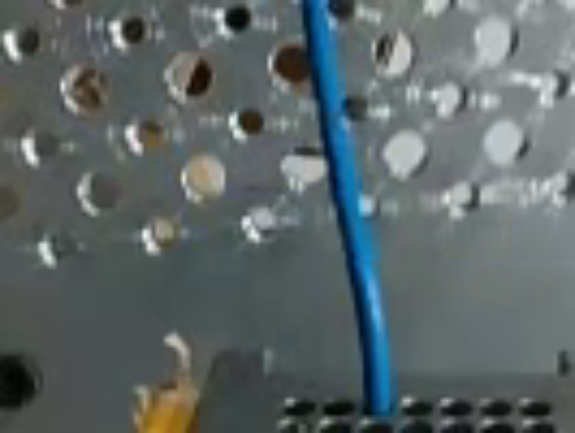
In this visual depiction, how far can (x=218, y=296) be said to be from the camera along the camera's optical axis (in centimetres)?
25.7

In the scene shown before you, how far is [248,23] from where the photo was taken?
0.831 ft

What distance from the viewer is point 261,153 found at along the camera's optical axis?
0.833 feet

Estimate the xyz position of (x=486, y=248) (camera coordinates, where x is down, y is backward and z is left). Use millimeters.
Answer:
(6, -255, -39)

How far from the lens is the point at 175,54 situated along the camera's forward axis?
253 mm

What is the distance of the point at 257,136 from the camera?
0.25m

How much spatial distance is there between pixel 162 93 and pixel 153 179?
17mm

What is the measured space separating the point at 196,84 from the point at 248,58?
0.038 ft

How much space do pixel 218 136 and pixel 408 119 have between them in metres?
0.04

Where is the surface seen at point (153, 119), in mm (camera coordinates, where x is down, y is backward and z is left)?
(-19, -254, 26)

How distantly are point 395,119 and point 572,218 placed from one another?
4.0cm

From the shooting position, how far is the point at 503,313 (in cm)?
25.6

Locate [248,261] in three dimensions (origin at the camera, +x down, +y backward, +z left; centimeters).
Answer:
(0.9, -25.6, 0.8)

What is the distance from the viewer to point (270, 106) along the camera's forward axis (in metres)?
0.25

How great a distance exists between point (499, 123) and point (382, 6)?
0.105 feet

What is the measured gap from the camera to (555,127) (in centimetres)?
25.2

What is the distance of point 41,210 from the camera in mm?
256
